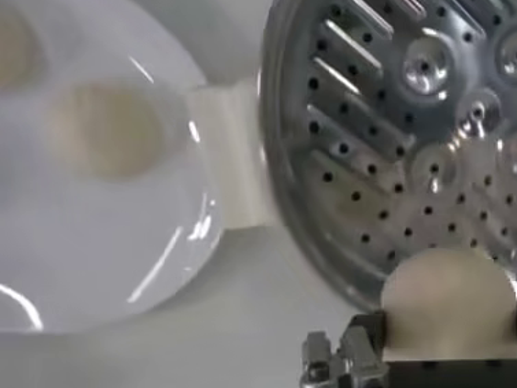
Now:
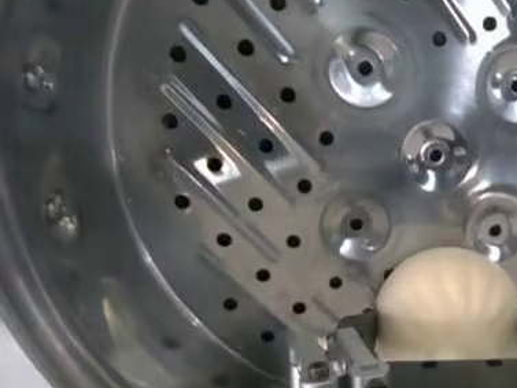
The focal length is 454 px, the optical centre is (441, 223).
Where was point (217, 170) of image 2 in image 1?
[346, 151]
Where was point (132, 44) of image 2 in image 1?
[290, 83]
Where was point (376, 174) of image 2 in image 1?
[442, 134]
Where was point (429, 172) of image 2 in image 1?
[475, 125]
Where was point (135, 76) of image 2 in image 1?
[293, 102]
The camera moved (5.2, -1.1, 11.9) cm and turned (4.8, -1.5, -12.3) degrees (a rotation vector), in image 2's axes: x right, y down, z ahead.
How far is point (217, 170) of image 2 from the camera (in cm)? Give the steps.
Match in image 1: (346, 151)
Lens distortion: small
With the camera's turn undone = (346, 151) rotated by (-4.8, 1.5, 12.3) degrees = (372, 173)
Shift in x = 372 − 217 = 155 px
Pixels from centre = 372 − 441 = -69 px
Depth = (focal length × move right − pixels from centre × move ahead) ÷ shift = (454 × 5.2 − (-69) × 11.9) ÷ 155 = (2360.8 − (-821.1)) ÷ 155 = 3181.9 ÷ 155 = 20.5 cm
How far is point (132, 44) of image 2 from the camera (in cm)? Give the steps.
Match in image 1: (290, 83)
Lens distortion: too large to triangulate
Depth by eye ≈ 17.7 cm
